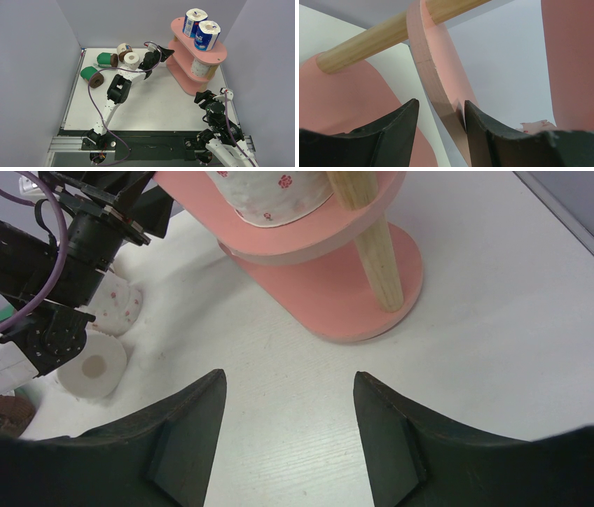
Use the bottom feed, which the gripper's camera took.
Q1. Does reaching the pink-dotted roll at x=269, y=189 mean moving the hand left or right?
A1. Left

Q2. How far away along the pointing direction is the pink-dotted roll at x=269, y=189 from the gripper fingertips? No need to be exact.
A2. 13cm

